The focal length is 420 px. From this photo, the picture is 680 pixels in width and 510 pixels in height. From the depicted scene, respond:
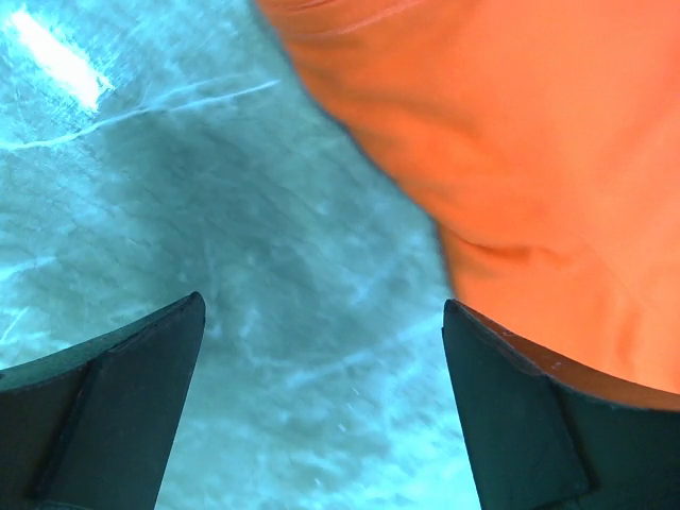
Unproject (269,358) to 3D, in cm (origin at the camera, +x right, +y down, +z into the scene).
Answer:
(-3.1, 4.6, 18.9)

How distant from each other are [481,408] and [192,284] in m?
0.11

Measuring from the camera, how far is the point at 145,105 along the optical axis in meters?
0.13

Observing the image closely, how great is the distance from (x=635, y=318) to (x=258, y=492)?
9.52 inches

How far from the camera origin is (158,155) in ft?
0.45

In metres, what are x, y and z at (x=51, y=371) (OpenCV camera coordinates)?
(-0.056, 0.022, 0.080)

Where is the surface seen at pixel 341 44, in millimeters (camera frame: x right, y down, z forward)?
(1, -69, 134)

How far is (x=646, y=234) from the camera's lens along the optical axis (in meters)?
0.21

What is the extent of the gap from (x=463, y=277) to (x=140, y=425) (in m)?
0.14

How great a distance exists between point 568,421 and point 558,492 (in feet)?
0.05

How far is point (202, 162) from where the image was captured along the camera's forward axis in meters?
0.14

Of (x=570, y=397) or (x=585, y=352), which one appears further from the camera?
(x=585, y=352)

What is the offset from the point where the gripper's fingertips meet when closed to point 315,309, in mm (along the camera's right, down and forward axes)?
(-4, 5, 34)

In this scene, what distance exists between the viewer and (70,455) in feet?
0.25

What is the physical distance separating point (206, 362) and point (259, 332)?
2.7cm

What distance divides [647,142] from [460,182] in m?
0.10

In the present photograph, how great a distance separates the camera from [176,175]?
5.62 inches

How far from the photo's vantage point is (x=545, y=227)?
0.19 m

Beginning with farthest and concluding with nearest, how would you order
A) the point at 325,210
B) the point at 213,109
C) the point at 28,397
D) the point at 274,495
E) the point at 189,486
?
the point at 274,495
the point at 189,486
the point at 325,210
the point at 213,109
the point at 28,397

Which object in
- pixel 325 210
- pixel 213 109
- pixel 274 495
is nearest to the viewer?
pixel 213 109

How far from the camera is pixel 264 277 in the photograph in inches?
6.68

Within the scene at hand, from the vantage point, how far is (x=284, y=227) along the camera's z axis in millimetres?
162

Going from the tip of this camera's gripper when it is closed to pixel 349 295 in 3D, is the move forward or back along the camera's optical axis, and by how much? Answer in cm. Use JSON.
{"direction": "forward", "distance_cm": 3.5}

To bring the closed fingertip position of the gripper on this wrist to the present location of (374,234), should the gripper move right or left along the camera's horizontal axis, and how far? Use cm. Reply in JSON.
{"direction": "right", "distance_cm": 2.1}

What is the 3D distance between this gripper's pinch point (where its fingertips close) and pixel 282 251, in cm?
3.1

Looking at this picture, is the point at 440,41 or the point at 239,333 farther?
the point at 239,333

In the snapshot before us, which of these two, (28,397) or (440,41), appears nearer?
(28,397)
